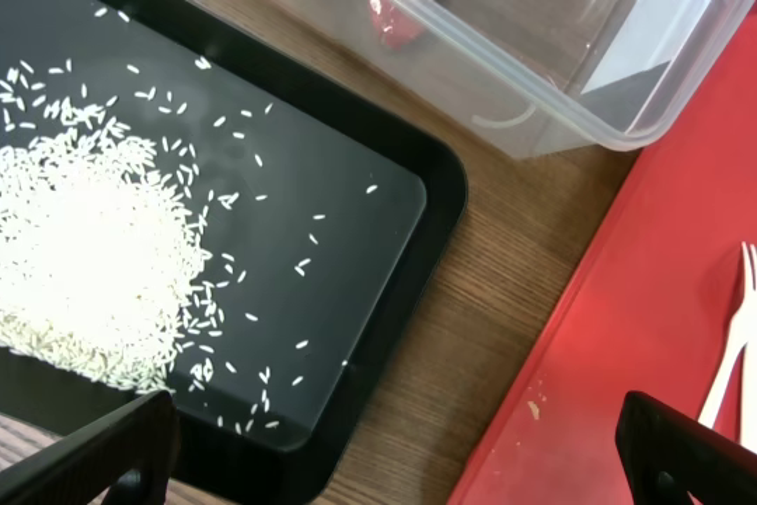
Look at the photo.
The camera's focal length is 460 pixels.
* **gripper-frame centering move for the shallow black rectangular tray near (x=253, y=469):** 2.9 inches to the left / 4.8 inches down
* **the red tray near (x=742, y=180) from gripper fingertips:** 11.6 inches
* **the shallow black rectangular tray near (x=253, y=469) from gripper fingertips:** 6.5 inches
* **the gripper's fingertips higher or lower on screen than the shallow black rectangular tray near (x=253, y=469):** higher
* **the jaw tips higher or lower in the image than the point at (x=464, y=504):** higher
